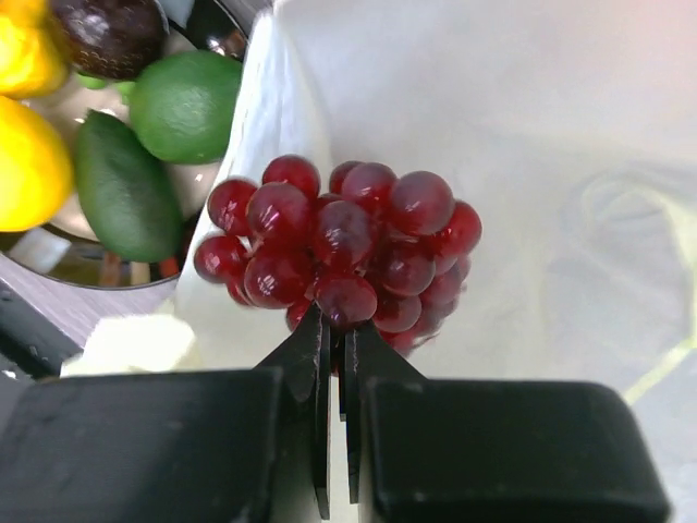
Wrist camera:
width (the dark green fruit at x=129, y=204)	2.1 inches
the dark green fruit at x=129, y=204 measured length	3.9 inches
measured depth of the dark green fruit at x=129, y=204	10.1 inches
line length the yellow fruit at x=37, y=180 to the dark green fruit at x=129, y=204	1.9 inches
